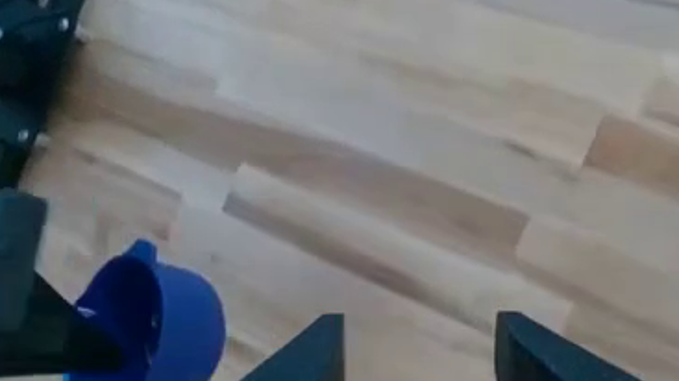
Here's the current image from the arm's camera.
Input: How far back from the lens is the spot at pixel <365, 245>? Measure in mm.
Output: 448
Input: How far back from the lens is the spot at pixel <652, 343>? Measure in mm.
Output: 367
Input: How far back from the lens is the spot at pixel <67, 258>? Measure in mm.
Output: 553
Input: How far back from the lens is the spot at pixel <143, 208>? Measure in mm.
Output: 529
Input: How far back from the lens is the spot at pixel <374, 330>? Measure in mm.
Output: 436
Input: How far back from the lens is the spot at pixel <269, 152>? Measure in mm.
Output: 489
